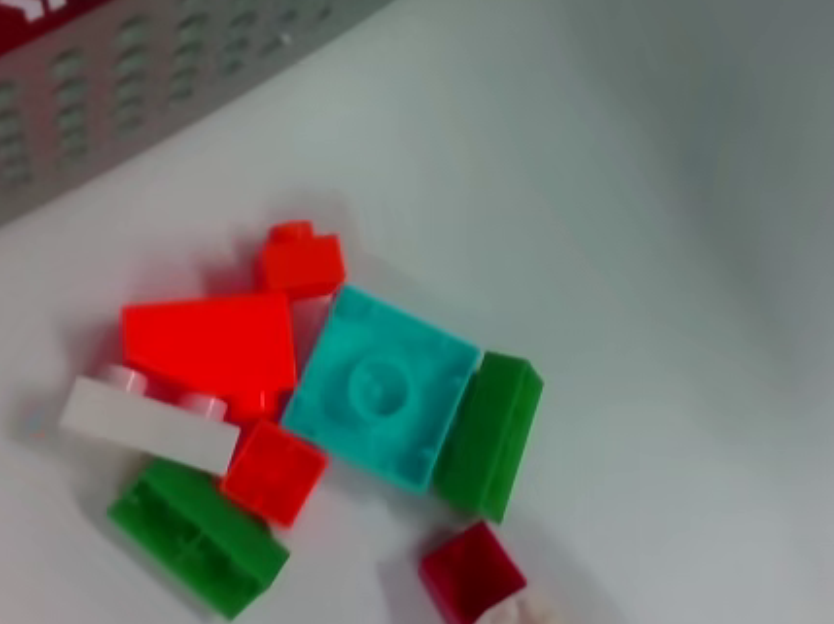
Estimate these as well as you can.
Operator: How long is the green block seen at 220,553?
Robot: Approx. 3.1 centimetres.
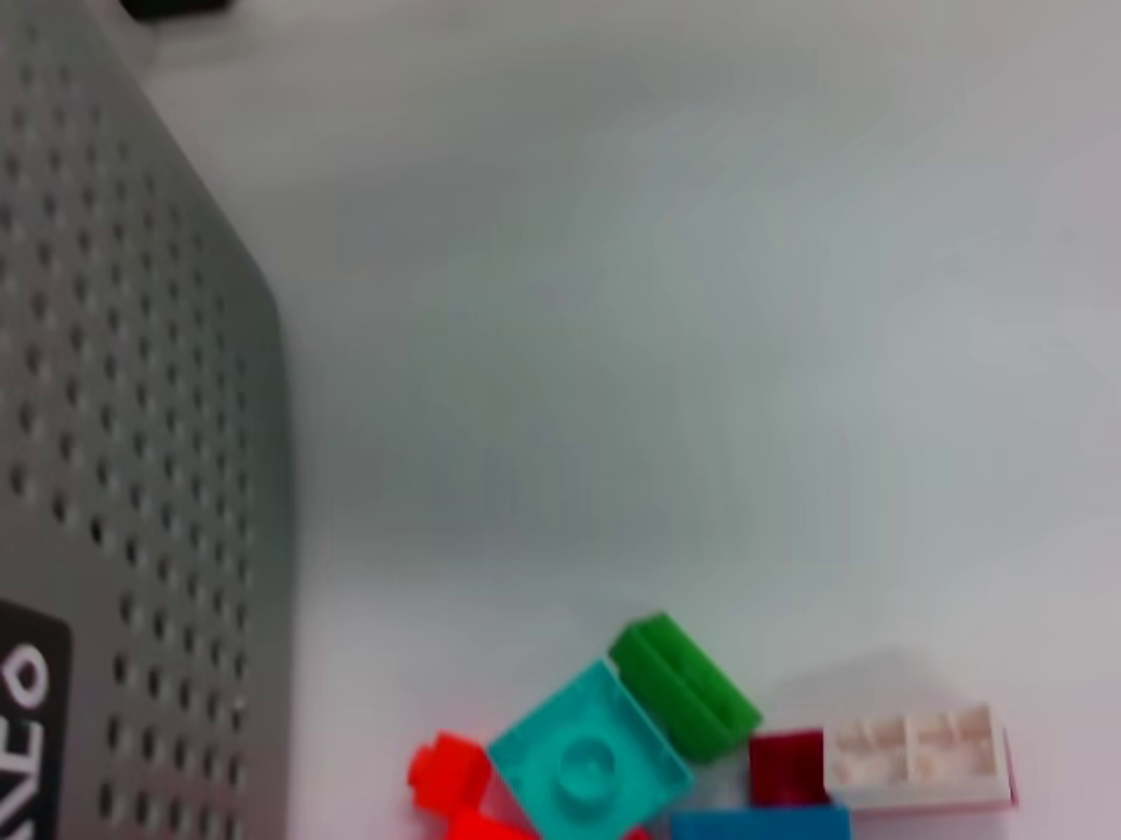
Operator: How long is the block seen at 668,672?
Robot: Approx. 3.2 centimetres.
